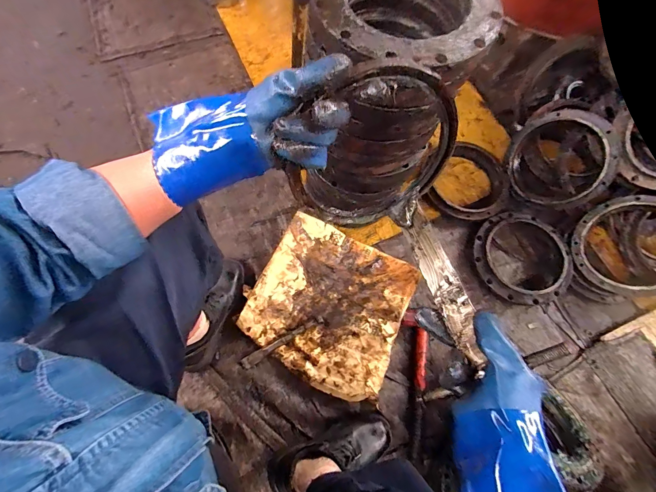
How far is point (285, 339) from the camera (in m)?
0.74
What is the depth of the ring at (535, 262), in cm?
83.9
